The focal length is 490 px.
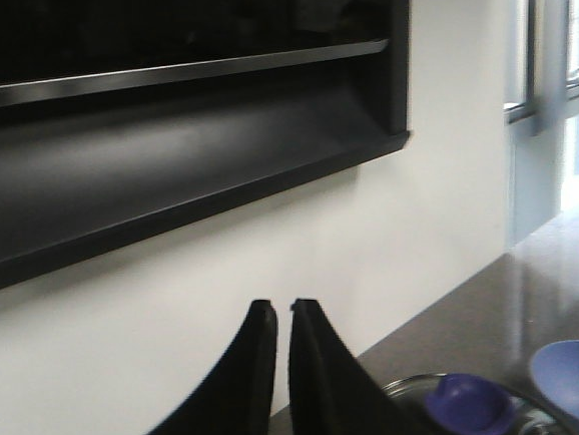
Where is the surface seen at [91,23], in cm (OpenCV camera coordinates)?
(-14.3, -14.0, 35.2)

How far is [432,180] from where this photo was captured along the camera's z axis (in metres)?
0.75

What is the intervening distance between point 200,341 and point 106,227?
204mm

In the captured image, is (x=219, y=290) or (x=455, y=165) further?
(x=455, y=165)

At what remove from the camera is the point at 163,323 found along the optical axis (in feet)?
1.60

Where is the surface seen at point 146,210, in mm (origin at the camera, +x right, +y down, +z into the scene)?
(-112, -5, 386)

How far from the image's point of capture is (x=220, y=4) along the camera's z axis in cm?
41.5

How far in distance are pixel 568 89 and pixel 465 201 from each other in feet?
3.43

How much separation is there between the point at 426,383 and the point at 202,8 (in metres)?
0.37

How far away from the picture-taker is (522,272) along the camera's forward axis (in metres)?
0.87

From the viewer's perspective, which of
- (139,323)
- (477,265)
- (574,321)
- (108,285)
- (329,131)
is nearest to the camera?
(108,285)

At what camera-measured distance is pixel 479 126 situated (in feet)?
2.63

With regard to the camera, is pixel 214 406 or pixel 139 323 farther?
pixel 139 323

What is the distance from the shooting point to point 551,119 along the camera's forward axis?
5.160 feet

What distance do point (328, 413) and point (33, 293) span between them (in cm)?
39.4

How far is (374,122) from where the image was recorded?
1.823 feet

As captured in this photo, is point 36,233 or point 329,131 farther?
point 329,131

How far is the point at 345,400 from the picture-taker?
0.07m

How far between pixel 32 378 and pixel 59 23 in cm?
28.3

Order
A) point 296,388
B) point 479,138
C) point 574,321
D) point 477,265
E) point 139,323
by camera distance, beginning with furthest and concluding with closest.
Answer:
1. point 477,265
2. point 479,138
3. point 574,321
4. point 139,323
5. point 296,388

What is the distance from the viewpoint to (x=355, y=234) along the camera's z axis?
0.65 meters

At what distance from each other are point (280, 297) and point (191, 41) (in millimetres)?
312

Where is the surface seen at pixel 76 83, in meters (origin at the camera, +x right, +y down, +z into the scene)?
(-0.146, -0.092, 0.335)
